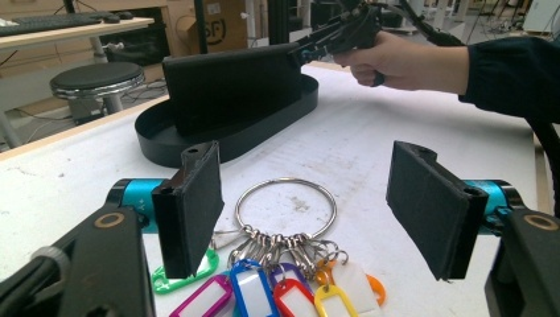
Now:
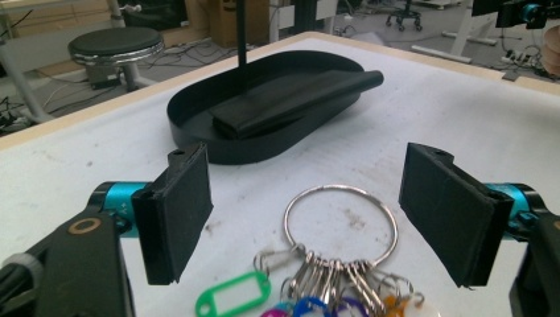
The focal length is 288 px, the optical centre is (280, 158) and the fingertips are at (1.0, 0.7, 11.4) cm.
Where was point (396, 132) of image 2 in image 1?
[345, 133]
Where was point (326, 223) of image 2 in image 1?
[274, 209]
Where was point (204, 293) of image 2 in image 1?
[158, 270]
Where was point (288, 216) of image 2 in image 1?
[240, 205]
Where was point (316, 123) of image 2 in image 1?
[273, 130]
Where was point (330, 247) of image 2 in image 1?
[276, 227]
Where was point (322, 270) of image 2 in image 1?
[264, 242]
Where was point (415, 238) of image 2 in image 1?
[352, 215]
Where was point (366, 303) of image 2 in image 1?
[299, 265]
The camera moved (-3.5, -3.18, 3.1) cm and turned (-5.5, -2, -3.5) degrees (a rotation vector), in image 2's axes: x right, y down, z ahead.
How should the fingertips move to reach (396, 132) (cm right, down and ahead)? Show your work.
Match in image 1: (345, 133)
Lens distortion: small
Without the rotation = (345, 133) rotated by (5.5, 2, 3.5) degrees = (359, 109)
Parallax in x = 359 - 396 = -37 px
Pixels from centre = 359 - 280 = 79 px
Depth = (focal length * move right - pixels from centre * move ahead) / parallax = (288 * (-3.5) - 79 * 3.1) / (-37) = (-1008 - 244.9) / (-37) = -1252.9 / (-37) = 33.9 cm
Right of the camera ~ 13.8 cm
Down from the camera ~ -3.1 cm
From the fingertips = (right, down, depth) - fingertips = (13.8, -3.1, 33.9) - (1.0, 0.7, 11.4) = (12.8, -3.8, 22.5) cm
Would the fingertips close on that exact spot? no
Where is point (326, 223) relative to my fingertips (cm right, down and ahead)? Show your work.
Match in image 1: (274, 209)
Lens distortion: small
Without the rotation = (274, 209) rotated by (5.5, 2, 3.5) degrees = (282, 181)
Parallax in x = 282 - 326 = -44 px
Pixels from centre = 282 - 280 = 2 px
Depth = (focal length * move right - pixels from centre * move ahead) / parallax = (288 * (-3.5) - 2 * 3.1) / (-44) = (-1008 - 6.2) / (-44) = -1014.2 / (-44) = 23.1 cm
Right of the camera = (x - centre x) * depth / focal length = (326 - 280) * 23.1 / 288 = 3.7 cm
Down from the camera = (y - centre y) * depth / focal length = (223 - 158) * 23.1 / 288 = 5.2 cm
From the fingertips = (right, down, depth) - fingertips = (3.7, 5.2, 23.1) - (1.0, 0.7, 11.4) = (2.7, 4.5, 11.7) cm
Would the fingertips close on that exact spot? no
